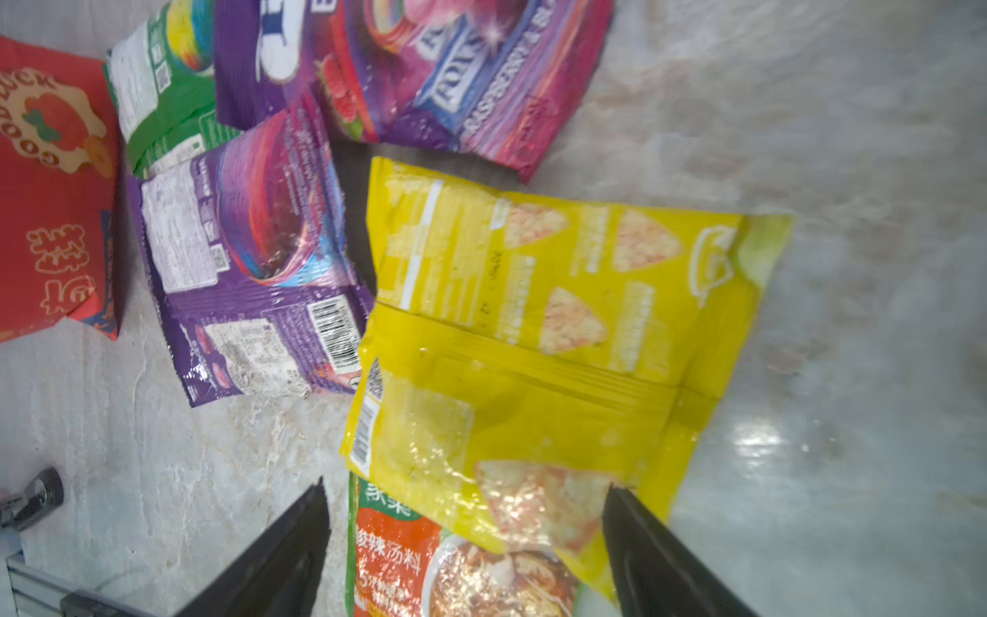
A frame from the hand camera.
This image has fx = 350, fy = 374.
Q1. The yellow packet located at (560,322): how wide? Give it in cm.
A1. about 12.8 cm

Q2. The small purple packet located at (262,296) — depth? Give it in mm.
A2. about 164 mm

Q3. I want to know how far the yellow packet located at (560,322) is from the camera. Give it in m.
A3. about 0.111 m

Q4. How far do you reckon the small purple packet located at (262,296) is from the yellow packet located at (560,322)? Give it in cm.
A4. about 13.7 cm

